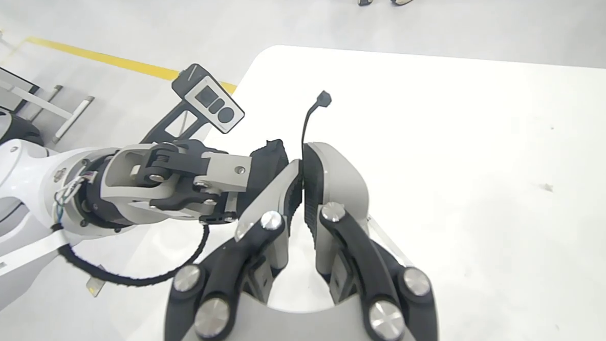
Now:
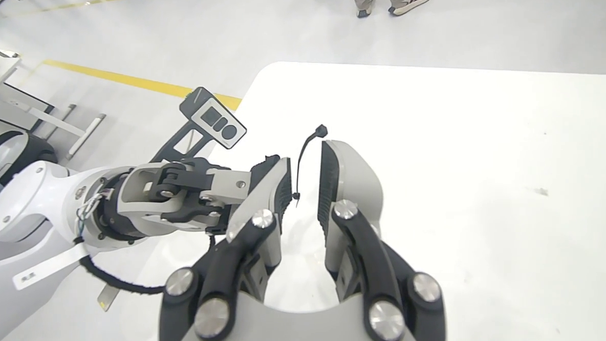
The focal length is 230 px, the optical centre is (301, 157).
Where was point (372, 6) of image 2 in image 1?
out of view
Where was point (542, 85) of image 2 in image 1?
[551, 78]
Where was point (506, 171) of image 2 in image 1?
[510, 166]
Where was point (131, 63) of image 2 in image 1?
[121, 44]
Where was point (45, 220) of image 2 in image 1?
[21, 204]
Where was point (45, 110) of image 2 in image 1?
[30, 90]
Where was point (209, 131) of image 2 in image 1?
[204, 113]
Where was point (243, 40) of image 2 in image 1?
[240, 24]
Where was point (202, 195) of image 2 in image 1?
[196, 180]
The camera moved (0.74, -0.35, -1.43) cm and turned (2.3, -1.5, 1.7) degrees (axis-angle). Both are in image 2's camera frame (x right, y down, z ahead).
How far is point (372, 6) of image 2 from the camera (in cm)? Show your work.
In image 1: out of view, so can't triangulate
Depth ≈ 163.7 cm
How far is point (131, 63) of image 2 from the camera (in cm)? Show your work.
In image 1: (121, 44)
Lens distortion: small
Corrected for the turn = (121, 44) rotated by (-2.3, 1.5, -1.7) degrees = (131, 62)
Shift in y = 62 - 63 = -1 px, too small to triangulate
Depth ≈ 252.7 cm
